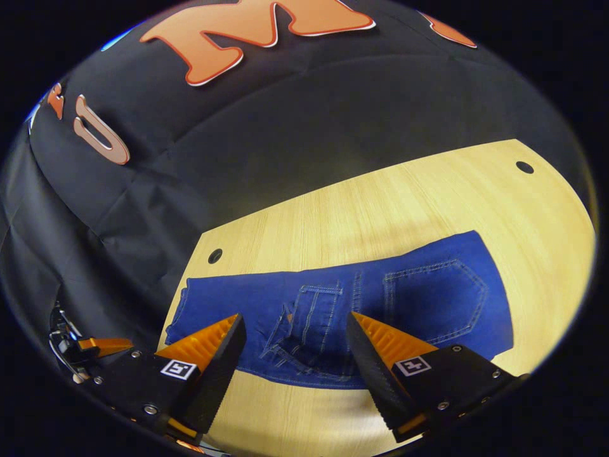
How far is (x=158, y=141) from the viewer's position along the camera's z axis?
1.024 ft

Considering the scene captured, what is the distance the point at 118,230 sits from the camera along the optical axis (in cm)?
44.4

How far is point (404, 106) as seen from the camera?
0.30m

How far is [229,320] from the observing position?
0.13m

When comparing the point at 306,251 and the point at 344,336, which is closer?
the point at 344,336

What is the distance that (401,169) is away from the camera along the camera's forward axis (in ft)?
1.37

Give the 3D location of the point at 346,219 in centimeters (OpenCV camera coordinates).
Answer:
(8.2, -2.0, 39.1)

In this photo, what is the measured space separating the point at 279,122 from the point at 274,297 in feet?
1.16

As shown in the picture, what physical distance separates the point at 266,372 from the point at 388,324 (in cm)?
16.6

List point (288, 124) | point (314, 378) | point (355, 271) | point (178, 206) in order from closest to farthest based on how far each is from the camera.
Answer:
1. point (314, 378)
2. point (355, 271)
3. point (288, 124)
4. point (178, 206)

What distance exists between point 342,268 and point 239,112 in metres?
0.35

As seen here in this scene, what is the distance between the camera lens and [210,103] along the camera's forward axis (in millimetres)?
272

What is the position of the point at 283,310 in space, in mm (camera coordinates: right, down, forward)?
(-28, 132, 264)

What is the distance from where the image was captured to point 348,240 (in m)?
0.35

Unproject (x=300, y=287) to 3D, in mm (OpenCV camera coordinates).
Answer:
(-5, 96, 282)

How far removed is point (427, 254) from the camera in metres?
0.21

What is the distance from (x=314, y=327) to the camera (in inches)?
8.56

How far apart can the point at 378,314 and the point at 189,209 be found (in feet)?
1.78

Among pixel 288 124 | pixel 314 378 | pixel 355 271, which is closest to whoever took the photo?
pixel 314 378

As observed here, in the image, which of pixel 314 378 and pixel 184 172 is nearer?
pixel 314 378

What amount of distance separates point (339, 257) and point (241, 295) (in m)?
0.20

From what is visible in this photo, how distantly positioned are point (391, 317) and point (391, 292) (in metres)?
0.03

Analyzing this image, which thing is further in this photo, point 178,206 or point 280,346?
point 178,206
